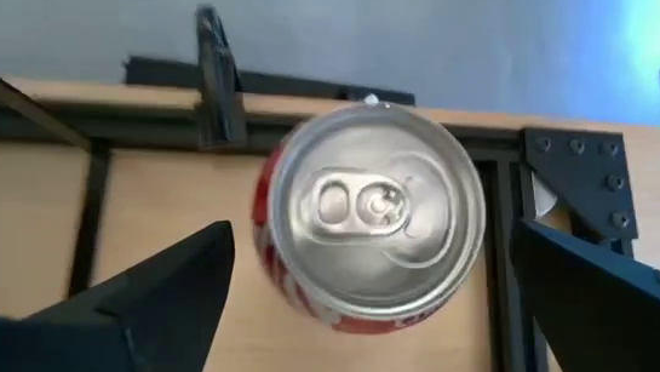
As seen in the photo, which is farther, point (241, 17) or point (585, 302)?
point (241, 17)

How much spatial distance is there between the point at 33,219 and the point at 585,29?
1.577 m

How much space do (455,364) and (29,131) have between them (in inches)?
9.99

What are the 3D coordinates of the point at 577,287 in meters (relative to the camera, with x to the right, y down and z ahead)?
(0.051, 0.021, 0.082)

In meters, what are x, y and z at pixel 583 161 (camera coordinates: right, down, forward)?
(0.143, -0.014, 0.221)

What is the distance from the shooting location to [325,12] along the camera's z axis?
1.181 m

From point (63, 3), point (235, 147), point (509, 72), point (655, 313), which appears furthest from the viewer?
point (509, 72)

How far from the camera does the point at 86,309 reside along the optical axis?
6.2 cm

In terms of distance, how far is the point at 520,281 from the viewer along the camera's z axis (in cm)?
10.3

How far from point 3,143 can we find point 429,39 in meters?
1.191

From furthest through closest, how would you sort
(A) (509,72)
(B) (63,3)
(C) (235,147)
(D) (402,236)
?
(A) (509,72) > (B) (63,3) > (C) (235,147) > (D) (402,236)

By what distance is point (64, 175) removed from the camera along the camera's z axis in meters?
0.209

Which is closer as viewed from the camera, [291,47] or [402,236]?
[402,236]

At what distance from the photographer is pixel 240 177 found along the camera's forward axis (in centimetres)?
22.0

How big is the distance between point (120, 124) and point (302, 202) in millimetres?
145

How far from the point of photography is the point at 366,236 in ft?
0.357

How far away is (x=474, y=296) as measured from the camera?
219 mm

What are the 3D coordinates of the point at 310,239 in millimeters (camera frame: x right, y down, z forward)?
(-5, 14, 108)

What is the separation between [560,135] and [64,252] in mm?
276

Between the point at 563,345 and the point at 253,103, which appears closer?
the point at 563,345

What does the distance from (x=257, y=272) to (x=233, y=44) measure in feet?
3.438

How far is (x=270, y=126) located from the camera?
21.6 cm

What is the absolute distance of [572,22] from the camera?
128.9 cm
